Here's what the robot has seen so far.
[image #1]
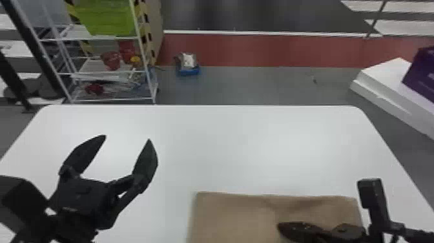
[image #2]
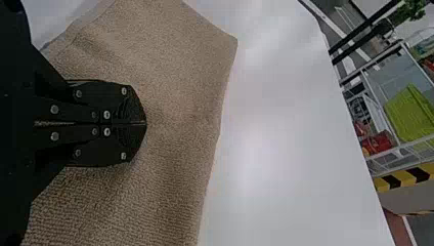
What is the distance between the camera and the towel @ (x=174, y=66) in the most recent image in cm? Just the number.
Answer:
30
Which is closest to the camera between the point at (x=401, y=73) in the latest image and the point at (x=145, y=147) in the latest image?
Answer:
point at (x=145, y=147) in the latest image
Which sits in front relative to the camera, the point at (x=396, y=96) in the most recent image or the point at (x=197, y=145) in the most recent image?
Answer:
point at (x=197, y=145) in the most recent image
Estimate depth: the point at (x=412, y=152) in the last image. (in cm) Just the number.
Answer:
131
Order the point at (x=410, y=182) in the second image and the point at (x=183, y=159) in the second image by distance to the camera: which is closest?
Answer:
point at (x=183, y=159) in the second image
